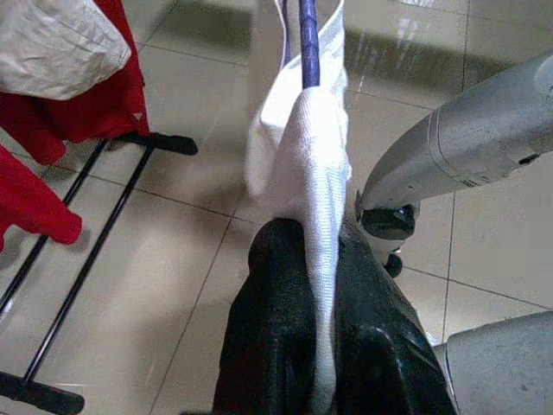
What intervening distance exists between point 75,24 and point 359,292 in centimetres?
62.1

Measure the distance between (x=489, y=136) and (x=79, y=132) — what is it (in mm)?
804

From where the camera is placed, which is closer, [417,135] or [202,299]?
[417,135]

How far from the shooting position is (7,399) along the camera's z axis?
0.69 metres

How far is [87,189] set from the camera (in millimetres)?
897

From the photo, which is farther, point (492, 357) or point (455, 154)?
point (455, 154)

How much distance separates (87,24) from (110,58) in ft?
0.20

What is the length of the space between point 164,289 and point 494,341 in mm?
705

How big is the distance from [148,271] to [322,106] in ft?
2.71

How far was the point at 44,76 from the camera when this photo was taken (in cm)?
53.2

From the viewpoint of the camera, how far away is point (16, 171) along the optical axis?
515mm

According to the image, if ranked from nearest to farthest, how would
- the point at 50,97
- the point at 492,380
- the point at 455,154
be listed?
the point at 492,380
the point at 455,154
the point at 50,97

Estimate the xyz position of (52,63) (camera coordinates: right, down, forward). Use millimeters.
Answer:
(-348, -220, 525)

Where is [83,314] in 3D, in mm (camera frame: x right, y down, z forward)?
(-436, 235, 765)

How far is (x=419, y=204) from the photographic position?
527mm

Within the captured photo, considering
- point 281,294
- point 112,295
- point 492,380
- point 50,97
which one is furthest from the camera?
point 112,295

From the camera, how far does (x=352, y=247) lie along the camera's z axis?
69 millimetres

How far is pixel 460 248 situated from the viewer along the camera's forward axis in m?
0.88

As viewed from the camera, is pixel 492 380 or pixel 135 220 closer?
pixel 492 380

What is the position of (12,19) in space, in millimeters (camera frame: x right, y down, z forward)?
(-370, -260, 477)

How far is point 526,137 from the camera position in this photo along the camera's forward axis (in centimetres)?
31.7

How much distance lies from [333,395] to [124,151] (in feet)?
3.29

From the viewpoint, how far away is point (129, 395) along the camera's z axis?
703mm
